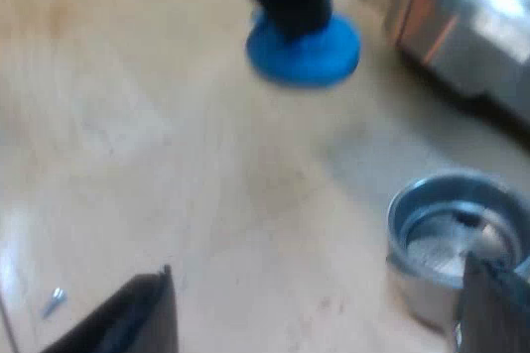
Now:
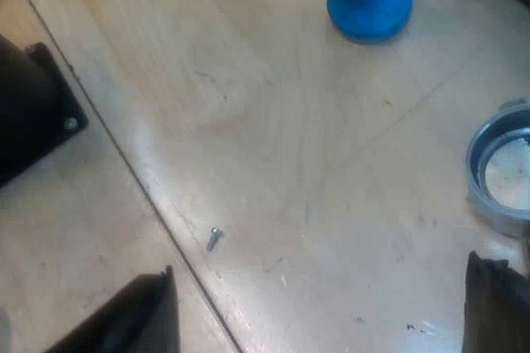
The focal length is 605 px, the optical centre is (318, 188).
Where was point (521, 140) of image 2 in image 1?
[449, 215]
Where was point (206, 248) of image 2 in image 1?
[40, 314]
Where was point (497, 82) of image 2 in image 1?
[422, 167]
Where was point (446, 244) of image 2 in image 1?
[353, 333]
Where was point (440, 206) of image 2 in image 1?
[349, 288]
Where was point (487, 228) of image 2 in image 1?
[405, 318]
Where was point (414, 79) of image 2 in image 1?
[332, 155]
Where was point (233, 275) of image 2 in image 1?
hidden
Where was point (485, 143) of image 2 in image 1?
[411, 208]
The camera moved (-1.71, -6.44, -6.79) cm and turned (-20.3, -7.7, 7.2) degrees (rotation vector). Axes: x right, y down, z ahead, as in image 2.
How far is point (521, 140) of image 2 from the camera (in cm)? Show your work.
Same point in image 1: (449, 215)
Lens distortion: small
Corrected for the turn = (449, 215) rotated by (20.3, 7.7, -7.2) degrees = (536, -33)
Disparity in y = -33 - 140 = -173 px
Pixels from centre = -33 - 188 = -221 px
Depth = (focal length · move down - pixels from centre · move ahead) / disparity = (605 · (-6.44) - (-221) · (-6.79)) / (-173) = (-3896.2 - 1500.59) / (-173) = -5396.79 / (-173) = 31.2 cm
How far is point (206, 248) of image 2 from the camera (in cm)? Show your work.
Same point in image 1: (40, 314)
Lens distortion: small
Corrected for the turn = (40, 314) rotated by (20.3, 7.7, -7.2) degrees = (141, 123)
Disparity in y = 123 - 248 = -125 px
Pixels from centre = 123 - 188 = -65 px
Depth = (focal length · move down - pixels from centre · move ahead) / disparity = (605 · (-6.44) - (-65) · (-6.79)) / (-125) = (-3896.2 - 441.35) / (-125) = -4337.55 / (-125) = 34.7 cm
